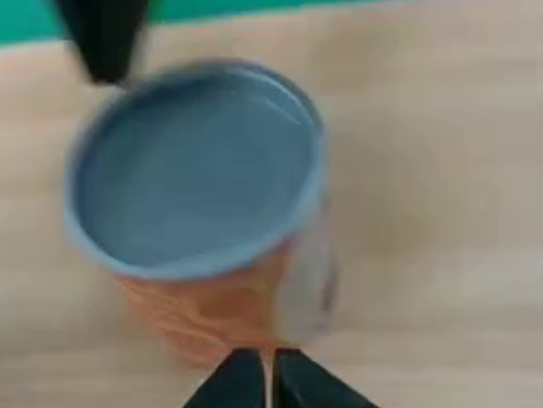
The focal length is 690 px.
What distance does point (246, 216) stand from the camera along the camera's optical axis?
0.496ft

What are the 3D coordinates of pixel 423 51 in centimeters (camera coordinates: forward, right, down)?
(24.6, 5.1, -5.2)

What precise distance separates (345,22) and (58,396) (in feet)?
0.55

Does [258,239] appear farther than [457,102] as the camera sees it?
No

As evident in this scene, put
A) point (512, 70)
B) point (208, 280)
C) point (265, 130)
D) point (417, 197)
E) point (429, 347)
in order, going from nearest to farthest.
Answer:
point (208, 280), point (265, 130), point (429, 347), point (417, 197), point (512, 70)

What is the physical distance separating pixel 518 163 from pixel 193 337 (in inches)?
4.45

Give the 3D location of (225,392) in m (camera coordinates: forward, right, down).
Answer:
(0.085, -0.006, 0.024)

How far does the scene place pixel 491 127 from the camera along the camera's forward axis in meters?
0.22

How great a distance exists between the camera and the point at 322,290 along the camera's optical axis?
0.18 meters

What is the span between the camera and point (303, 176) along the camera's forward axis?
6.10 inches

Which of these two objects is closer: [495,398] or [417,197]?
[495,398]

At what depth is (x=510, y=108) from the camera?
0.23 meters

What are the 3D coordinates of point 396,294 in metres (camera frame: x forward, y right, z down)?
(0.196, 0.035, 0.026)

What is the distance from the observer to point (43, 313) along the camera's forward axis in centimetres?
20.8

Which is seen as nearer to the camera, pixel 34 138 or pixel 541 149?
pixel 541 149

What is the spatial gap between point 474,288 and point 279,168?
0.07m

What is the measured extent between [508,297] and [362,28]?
0.12m

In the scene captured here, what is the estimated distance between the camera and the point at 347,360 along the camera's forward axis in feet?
0.61

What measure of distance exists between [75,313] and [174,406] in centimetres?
4.6

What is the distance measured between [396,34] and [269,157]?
114mm

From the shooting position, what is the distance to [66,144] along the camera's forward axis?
0.812ft

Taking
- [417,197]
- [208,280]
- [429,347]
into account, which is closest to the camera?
[208,280]

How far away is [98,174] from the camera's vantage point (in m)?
0.17
